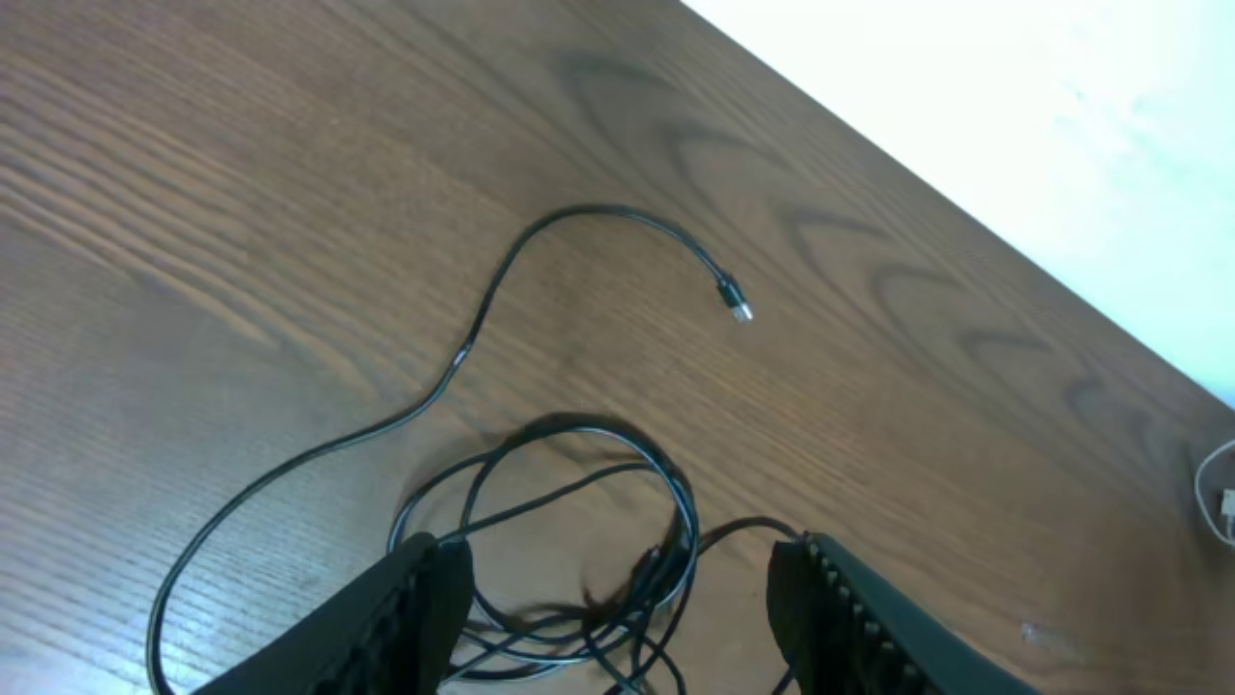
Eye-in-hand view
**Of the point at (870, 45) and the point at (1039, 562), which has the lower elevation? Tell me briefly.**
The point at (1039, 562) is lower.

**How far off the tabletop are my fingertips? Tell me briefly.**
I'd estimate 12.0 inches.

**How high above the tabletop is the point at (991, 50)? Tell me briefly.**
Its height is 4.9 inches.

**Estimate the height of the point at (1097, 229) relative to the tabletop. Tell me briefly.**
It's 2.7 inches up.

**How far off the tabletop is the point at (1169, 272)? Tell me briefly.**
It's 3.2 inches up.

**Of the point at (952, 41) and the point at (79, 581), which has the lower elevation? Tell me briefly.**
The point at (79, 581) is lower.

